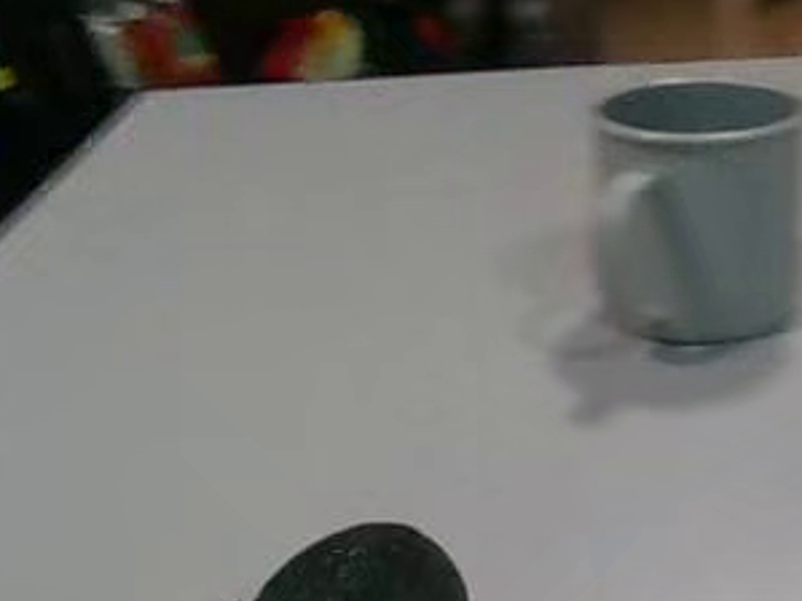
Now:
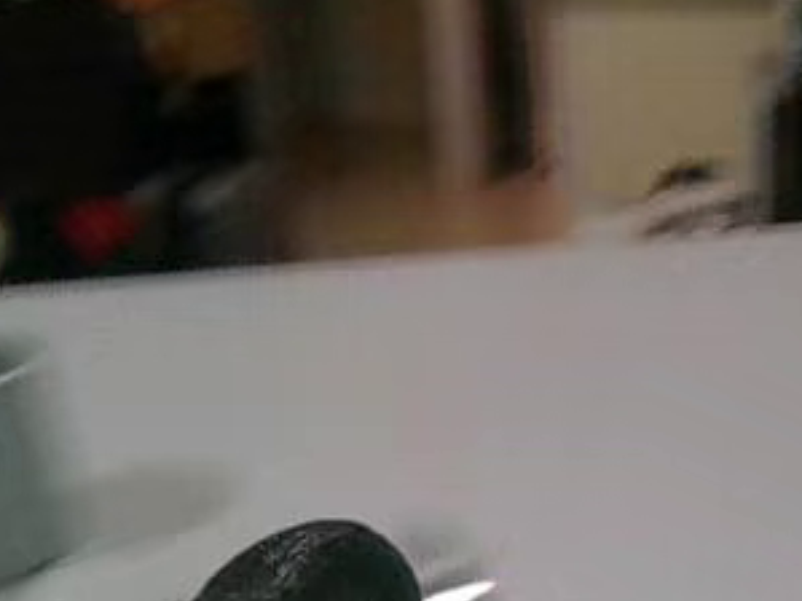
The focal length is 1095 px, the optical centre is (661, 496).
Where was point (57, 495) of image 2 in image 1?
[782, 248]
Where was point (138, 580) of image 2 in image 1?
out of view
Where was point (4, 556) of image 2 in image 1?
[746, 302]
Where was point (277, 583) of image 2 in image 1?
on the gripper
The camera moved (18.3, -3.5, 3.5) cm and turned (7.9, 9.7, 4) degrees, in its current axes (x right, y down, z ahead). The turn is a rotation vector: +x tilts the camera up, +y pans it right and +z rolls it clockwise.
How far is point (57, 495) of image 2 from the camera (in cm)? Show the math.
In image 1: (782, 248)
Lens distortion: small
Without the rotation = (782, 248) rotated by (-7.9, -9.7, -4) degrees = (583, 402)
Parallax in x = 583 − 57 = 526 px
Pixels from centre = 583 − 661 = -78 px
Depth = (focal length × move right − pixels from centre × move ahead) ÷ parallax = (1095 × 18.3 − (-78) × 3.5) ÷ 526 = (20038.5 − (-273)) ÷ 526 = 20311.5 ÷ 526 = 38.6 cm
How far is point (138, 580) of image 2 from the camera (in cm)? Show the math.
In image 1: out of view, so can't triangulate
Depth by eye ≈ 37.8 cm
